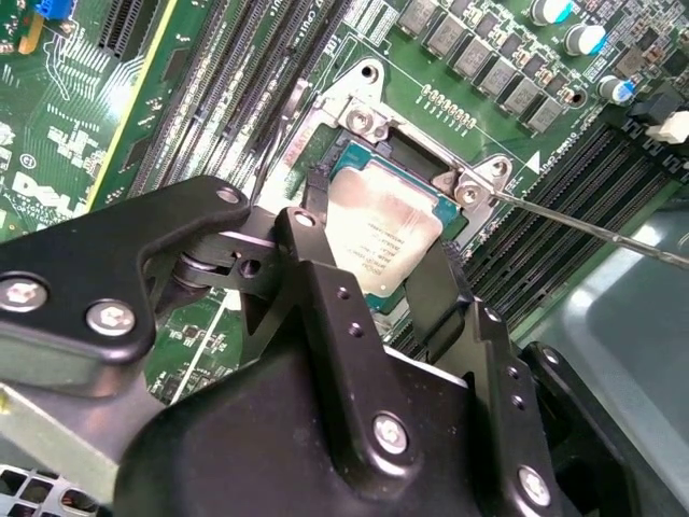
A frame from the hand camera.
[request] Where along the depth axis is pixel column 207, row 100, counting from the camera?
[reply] 0.135 m
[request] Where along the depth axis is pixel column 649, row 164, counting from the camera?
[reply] 0.147 m
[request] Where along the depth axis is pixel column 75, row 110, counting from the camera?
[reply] 0.138 m
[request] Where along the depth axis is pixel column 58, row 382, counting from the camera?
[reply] 0.058 m
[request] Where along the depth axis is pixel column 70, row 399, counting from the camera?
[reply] 0.059 m
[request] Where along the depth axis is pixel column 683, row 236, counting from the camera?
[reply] 0.153 m
